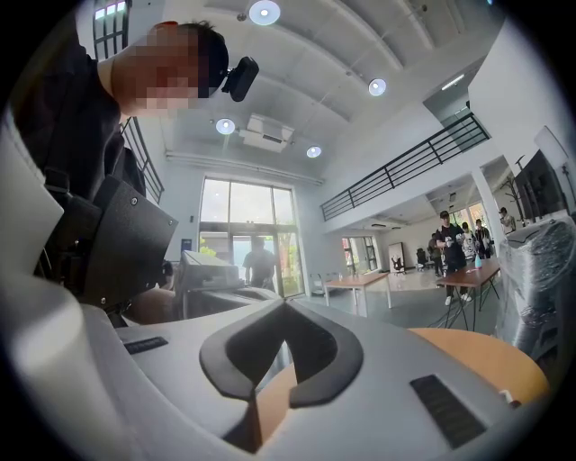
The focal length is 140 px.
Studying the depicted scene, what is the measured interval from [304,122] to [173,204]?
6.196m

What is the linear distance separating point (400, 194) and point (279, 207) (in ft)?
16.350

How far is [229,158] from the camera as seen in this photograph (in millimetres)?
5016

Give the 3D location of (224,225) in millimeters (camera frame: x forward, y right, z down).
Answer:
(4998, -2485, -63)

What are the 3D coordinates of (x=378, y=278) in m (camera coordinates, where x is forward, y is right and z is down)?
(2.483, 1.923, 1.101)

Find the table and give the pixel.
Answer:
[486, 359]

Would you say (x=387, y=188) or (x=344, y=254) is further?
(x=344, y=254)

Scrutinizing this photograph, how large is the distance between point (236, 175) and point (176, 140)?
2.852 m

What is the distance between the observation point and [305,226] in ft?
20.933

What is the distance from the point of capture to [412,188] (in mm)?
3333

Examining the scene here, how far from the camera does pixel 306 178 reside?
6.807 m

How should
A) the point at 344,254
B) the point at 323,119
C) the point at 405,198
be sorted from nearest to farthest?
the point at 405,198 < the point at 323,119 < the point at 344,254

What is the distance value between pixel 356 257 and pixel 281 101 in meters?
8.727

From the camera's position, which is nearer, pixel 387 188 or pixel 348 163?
pixel 387 188

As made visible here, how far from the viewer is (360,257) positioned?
7759 mm

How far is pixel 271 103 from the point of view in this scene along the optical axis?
402.2cm

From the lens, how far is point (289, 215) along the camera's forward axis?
6580 millimetres

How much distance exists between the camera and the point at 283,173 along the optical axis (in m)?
6.211
